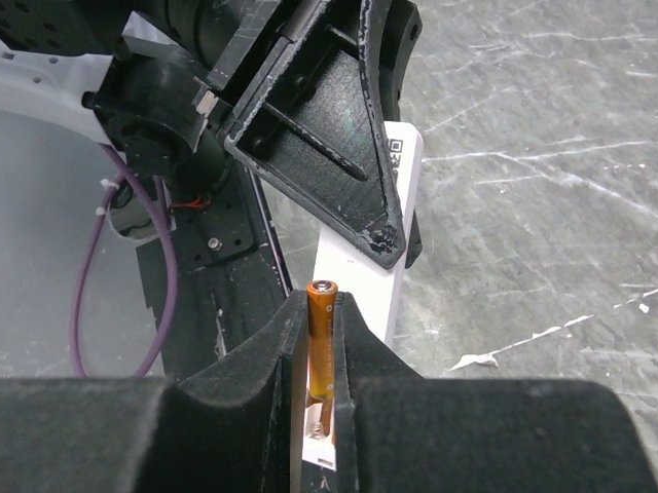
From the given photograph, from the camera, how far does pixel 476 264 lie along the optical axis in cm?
37.2

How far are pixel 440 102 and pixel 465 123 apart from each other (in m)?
0.035

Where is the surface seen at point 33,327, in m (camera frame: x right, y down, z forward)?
(-0.280, 0.076, 0.425)

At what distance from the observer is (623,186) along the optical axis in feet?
1.222

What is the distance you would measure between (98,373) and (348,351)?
1.243 feet

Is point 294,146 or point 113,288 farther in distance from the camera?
point 113,288

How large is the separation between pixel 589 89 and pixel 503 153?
4.23 inches

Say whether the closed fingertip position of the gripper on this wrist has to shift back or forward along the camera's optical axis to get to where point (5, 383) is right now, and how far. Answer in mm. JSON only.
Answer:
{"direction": "back", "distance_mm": 116}

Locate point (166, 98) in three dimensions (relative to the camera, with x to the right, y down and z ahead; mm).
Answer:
(-117, -107, 322)

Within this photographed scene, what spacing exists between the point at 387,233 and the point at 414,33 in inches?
4.20

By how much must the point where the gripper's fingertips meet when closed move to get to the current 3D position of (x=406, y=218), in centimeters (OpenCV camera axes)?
(3.4, -2.9, 3.1)

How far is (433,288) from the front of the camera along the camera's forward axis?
37.2 centimetres

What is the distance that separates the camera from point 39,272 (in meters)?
0.448

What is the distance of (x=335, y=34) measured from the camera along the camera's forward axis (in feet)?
0.572

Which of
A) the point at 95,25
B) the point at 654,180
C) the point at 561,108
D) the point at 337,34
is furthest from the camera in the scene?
the point at 561,108

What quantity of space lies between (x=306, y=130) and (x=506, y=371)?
10.13 inches

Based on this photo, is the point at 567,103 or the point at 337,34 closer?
the point at 337,34

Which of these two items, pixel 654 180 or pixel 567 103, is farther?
pixel 567 103

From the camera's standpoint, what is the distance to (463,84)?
442 mm

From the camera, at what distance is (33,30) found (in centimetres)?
23.7

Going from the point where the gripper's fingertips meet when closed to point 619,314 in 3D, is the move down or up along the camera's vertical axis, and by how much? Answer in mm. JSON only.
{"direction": "down", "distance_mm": 35}

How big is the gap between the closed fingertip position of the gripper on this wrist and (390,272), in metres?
0.041

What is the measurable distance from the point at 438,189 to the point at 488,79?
0.133 m

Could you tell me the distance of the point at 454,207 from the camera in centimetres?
39.4

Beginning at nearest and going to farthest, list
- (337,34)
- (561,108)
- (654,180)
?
(337,34)
(654,180)
(561,108)

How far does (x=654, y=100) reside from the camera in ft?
1.301

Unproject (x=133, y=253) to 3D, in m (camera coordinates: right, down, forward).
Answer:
(-0.189, 0.006, 0.434)
